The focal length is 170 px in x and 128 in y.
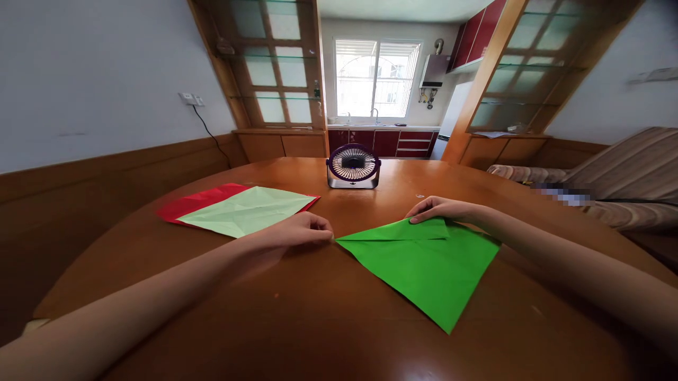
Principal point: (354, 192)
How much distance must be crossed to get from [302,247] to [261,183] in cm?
37.6

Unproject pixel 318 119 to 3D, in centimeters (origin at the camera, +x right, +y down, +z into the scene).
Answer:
(-37.9, -100.9, 176.2)

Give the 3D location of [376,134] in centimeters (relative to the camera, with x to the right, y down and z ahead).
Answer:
(37.2, -130.8, 288.1)

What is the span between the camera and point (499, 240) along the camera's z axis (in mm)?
293

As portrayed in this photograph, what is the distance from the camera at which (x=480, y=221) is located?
0.969 ft

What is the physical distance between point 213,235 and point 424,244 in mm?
397

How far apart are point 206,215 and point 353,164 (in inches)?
15.75

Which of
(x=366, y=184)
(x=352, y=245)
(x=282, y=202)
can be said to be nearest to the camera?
(x=352, y=245)

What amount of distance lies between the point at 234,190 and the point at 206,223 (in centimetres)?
18.0

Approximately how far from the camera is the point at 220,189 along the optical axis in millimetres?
490

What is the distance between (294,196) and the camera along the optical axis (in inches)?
18.68

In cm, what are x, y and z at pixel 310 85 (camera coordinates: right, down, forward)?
(-40.1, -129.3, 154.8)

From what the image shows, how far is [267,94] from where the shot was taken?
65.47 inches

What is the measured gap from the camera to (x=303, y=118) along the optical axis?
6.311 feet

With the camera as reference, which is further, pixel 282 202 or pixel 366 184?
pixel 366 184

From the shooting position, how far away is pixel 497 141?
68.17 inches

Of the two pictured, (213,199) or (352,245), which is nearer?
(352,245)

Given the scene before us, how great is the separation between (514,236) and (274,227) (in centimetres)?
36.9

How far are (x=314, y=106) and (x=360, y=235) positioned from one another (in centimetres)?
190.3

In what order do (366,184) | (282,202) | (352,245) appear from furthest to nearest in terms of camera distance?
1. (366,184)
2. (282,202)
3. (352,245)

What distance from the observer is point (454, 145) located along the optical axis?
6.105 ft

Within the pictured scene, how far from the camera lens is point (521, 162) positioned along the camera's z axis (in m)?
1.728
